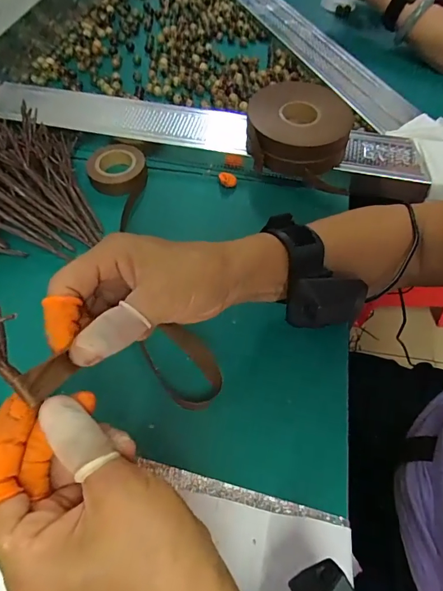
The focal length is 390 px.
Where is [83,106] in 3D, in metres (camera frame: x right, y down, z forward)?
(-0.165, -0.229, 0.471)

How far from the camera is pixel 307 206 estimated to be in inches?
17.16

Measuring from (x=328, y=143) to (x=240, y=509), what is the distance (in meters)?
0.328

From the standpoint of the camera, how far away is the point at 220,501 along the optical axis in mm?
274

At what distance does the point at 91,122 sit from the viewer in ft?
1.483

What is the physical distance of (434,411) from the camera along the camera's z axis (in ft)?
1.340

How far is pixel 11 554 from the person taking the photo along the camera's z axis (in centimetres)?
16.9

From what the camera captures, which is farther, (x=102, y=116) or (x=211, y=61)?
(x=211, y=61)

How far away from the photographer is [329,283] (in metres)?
0.278

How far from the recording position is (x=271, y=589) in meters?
0.252

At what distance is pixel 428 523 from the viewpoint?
34.9 cm

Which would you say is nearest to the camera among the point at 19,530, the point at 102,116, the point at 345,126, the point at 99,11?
the point at 19,530

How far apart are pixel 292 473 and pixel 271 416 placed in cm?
4.7

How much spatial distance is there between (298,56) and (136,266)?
486mm

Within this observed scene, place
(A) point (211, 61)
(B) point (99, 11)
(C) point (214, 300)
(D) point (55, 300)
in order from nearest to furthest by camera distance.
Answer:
(D) point (55, 300)
(C) point (214, 300)
(A) point (211, 61)
(B) point (99, 11)

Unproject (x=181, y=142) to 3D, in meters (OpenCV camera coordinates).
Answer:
(-0.045, -0.176, 0.442)

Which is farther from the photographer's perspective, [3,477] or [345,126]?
[345,126]

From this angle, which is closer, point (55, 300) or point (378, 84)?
point (55, 300)

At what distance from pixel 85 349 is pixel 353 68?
0.535m

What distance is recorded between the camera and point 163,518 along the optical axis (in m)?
0.176

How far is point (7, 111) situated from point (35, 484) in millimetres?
435

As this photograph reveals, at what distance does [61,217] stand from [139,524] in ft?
1.013

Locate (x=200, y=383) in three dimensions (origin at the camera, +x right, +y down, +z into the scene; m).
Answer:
(-0.016, 0.069, 0.316)
